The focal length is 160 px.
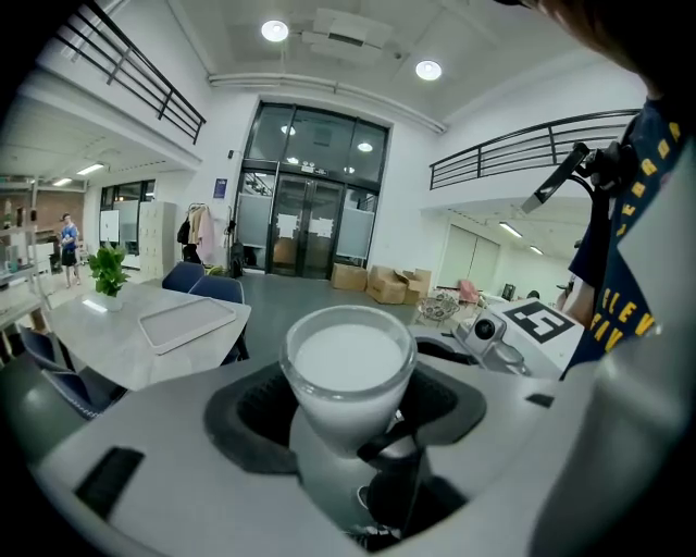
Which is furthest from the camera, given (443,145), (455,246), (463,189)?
(455,246)

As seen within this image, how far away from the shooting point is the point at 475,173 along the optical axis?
8.462 feet

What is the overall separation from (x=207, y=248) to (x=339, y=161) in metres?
3.801

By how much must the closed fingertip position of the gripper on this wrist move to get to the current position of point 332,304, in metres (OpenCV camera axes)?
(-0.306, 0.495, 2.966)

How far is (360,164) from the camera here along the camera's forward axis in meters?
3.888

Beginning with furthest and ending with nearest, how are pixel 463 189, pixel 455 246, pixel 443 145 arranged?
pixel 455 246 → pixel 443 145 → pixel 463 189

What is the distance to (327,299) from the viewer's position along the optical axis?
126.54 inches

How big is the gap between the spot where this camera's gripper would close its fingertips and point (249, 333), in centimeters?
215.6

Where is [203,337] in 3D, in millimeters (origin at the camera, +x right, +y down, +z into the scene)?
(-551, 240, 487)

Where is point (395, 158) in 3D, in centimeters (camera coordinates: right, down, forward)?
(123.3, -304.9, 366.0)

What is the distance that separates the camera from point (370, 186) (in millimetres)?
4026

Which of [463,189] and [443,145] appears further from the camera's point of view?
[443,145]

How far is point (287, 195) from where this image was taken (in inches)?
143.88

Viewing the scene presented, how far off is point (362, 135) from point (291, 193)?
2.520 metres

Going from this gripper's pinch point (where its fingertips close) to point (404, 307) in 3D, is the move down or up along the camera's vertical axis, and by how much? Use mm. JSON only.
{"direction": "down", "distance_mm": 645}

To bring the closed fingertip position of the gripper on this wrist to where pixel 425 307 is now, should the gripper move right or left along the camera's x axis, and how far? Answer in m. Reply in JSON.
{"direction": "right", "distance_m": 0.899}

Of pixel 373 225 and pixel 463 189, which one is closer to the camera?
pixel 463 189

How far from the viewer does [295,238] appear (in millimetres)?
3962

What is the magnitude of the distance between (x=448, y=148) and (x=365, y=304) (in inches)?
176.73

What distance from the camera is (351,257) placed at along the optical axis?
4.435 meters

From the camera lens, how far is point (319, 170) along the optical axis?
3.606 meters

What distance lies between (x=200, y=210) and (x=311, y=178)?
8.609ft

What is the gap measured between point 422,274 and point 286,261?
12.429ft

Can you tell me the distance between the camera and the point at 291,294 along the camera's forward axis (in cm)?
311.5

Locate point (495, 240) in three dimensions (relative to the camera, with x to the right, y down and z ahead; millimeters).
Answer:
(5664, -1319, 4996)

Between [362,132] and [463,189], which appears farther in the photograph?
[362,132]

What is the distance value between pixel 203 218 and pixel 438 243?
19.771 feet
